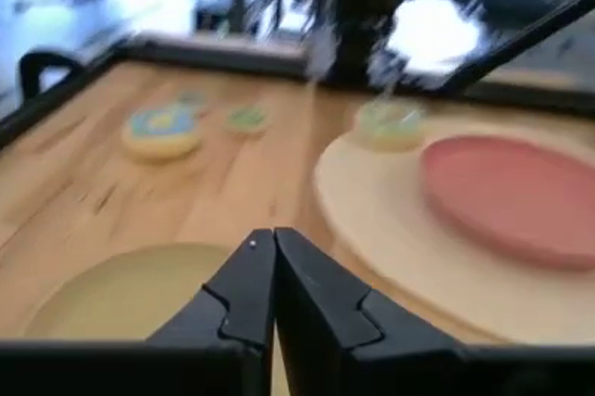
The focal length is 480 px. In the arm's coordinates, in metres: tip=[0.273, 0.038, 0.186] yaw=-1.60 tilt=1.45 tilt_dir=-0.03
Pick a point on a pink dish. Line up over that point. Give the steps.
Pink dish: pixel (521, 195)
Going straight down, the gripper lands: below the picture
Gap right in the picture: about 0.275 m
Gap up in the picture: about 0.312 m
Picture right, in the arm's axes = (cos(yaw), sin(yaw)) = (cos(-1.60), sin(-1.60)) = (-0.029, -1.000)
Picture up, in the arm's axes = (-sin(yaw), cos(yaw)) = (1.000, -0.029)
Move = gap right * picture right + gap up * picture up = 0.275 * (-0.029, -1.000) + 0.312 * (1.000, -0.029) = (0.304, -0.284) m
Goal = tip + move = (0.273, 0.038) + (0.304, -0.284) = (0.577, -0.246) m
Distance to move = sqrt(0.304^2 + (-0.284)^2) = 0.416 m
Lined up already (within 0.02 m)? 0.416 >= 0.02, so no
